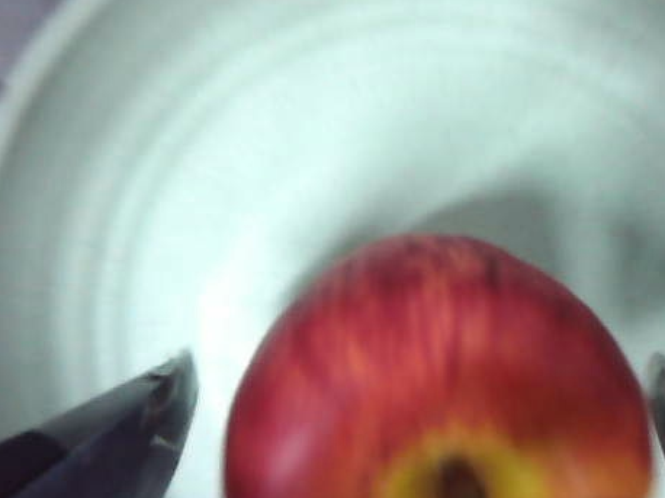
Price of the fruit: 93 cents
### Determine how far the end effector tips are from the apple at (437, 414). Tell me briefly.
The apple at (437, 414) lies roughly 5.0 cm from the fingertips.

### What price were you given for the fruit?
93 cents

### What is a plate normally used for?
It is normally used for holding or serving food.

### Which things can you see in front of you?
I can see an apple, a white plate and the dark tips of my gripper.

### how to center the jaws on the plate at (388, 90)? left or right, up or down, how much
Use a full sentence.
Aiming the tool tip at the plate at (388, 90) without moving forward requires 0.8 cm left and 5.2 cm up.

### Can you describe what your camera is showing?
A shiny red fruit with a yellow patch around its dark hollow sits on a round white dish, between the dark fingers of my gripper.

